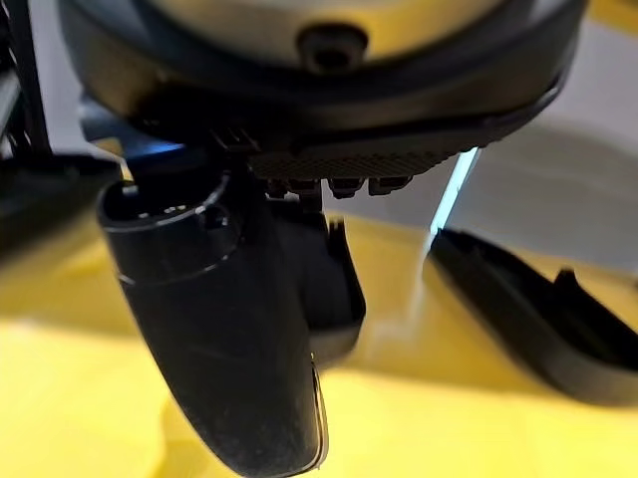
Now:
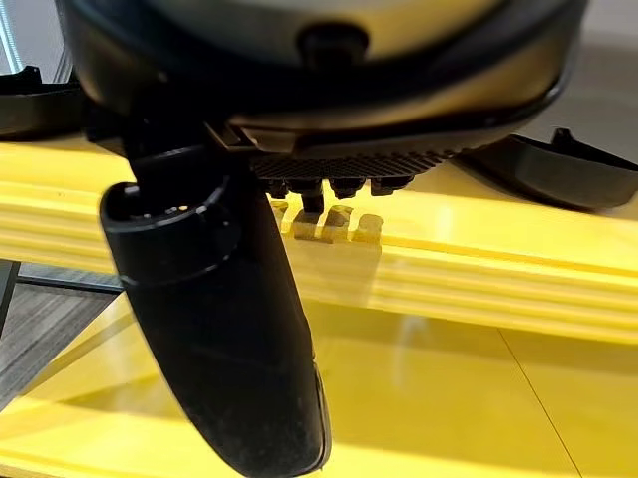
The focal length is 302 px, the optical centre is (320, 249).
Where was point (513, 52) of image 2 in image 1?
on the gripper
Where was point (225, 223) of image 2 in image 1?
on the gripper
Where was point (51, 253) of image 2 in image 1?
out of view
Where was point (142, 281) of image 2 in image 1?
on the gripper
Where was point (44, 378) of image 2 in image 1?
out of view
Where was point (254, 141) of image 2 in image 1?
on the gripper
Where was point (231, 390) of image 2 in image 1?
on the gripper
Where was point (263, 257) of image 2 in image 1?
on the gripper
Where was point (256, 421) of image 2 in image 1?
on the gripper
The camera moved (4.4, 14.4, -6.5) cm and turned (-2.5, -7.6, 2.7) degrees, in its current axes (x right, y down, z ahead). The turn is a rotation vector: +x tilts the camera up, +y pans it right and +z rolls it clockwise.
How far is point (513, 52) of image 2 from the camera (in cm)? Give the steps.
Match in image 1: it moves with the camera, so can't triangulate
Estimated depth ≈ 4.5 cm
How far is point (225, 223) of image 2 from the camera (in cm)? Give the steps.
Match in image 1: it moves with the camera, so can't triangulate
Estimated depth ≈ 5.5 cm
